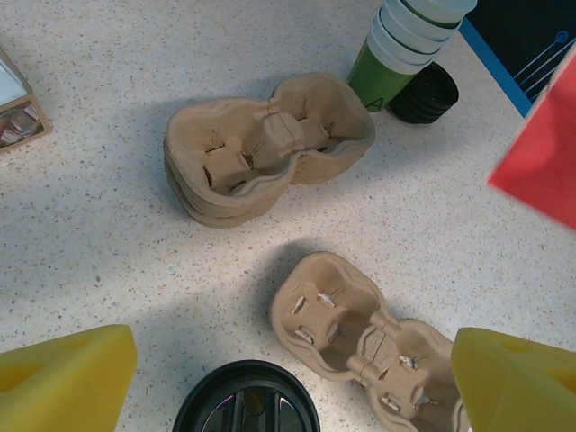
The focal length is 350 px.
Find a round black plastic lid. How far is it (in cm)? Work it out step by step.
Position in the image: (248, 395)
Opposite edges: (187, 396), (309, 396)
Apparent span = 309 - 187 = 122 px
Actual span: about 7.4 cm
Depth = focal length * actual span / apparent span = 350 * 7.4 / 122 = 21.2 cm
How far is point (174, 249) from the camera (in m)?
0.346
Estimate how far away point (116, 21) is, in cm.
44.3
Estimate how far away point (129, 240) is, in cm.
33.7
